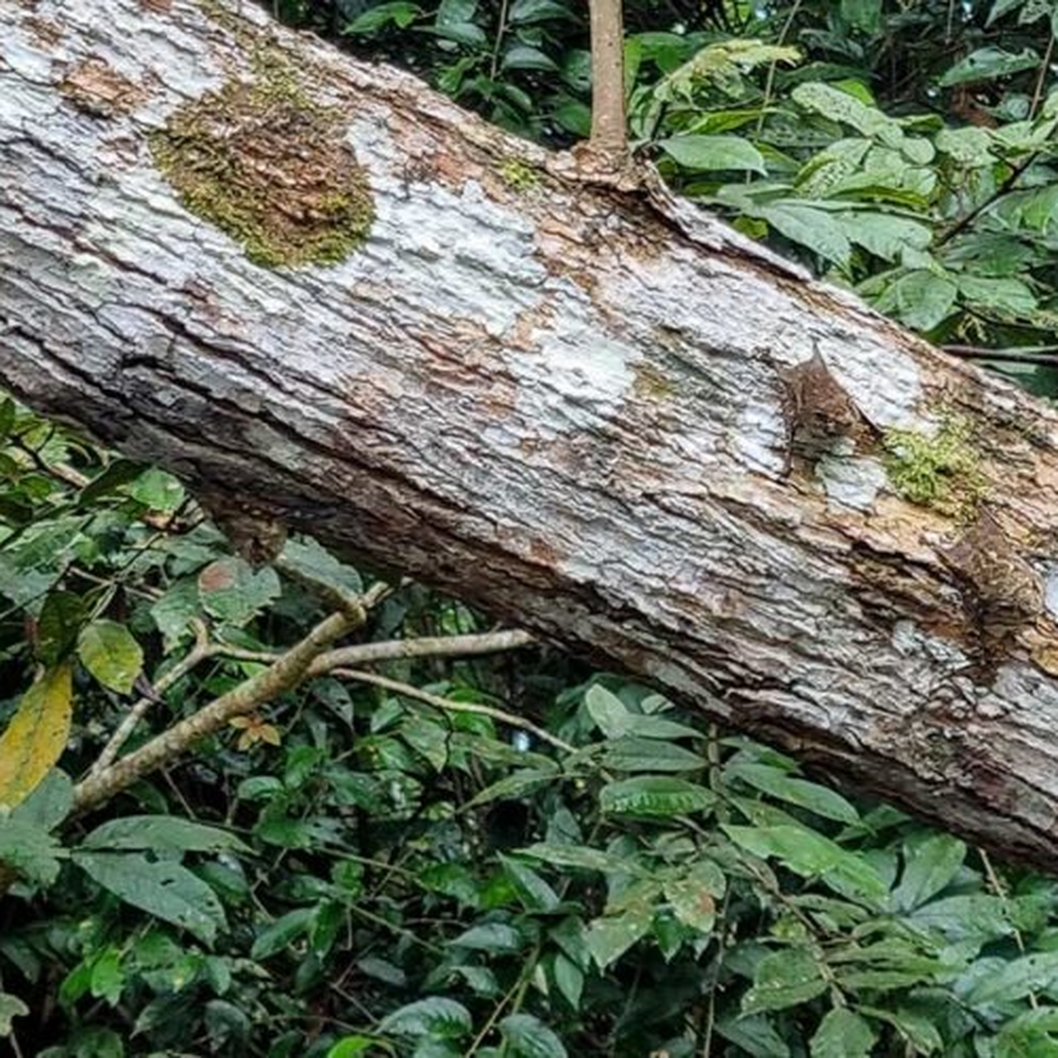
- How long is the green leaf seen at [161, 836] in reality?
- 0.08 m.
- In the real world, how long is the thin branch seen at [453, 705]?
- 0.15 m end to end.
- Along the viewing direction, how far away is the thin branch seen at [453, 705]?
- Somewhere near 1.40 m.
